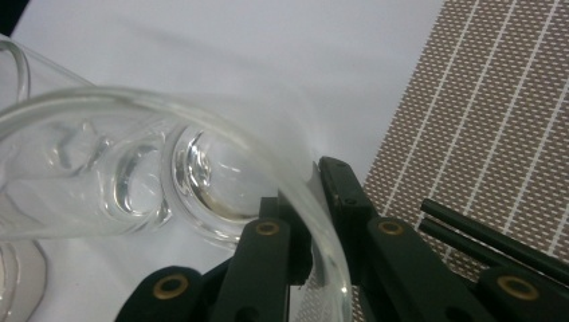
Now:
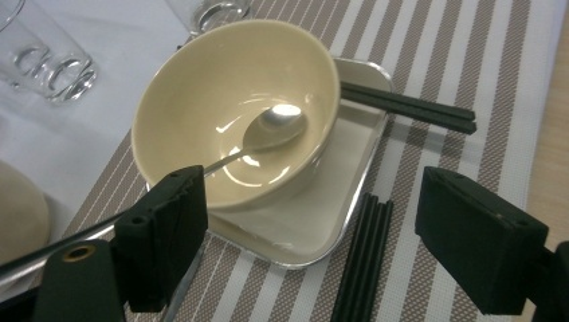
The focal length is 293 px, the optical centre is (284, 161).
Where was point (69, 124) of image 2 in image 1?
hidden
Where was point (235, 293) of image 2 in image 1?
out of view
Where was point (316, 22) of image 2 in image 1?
out of view
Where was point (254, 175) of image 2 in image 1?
out of view
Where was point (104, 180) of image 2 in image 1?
out of view
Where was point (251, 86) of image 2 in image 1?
out of view
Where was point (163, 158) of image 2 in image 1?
out of view
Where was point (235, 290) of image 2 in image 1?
out of view
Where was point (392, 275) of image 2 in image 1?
out of view
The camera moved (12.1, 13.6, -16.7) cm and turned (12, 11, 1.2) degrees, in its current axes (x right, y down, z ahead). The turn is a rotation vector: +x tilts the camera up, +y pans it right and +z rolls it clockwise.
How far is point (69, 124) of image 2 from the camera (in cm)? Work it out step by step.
Same point in image 1: hidden, so can't triangulate
Depth by eye ≈ 29.1 cm
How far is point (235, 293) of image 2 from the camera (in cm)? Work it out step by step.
Same point in image 1: out of view, so can't triangulate
Depth by eye ≈ 18.4 cm
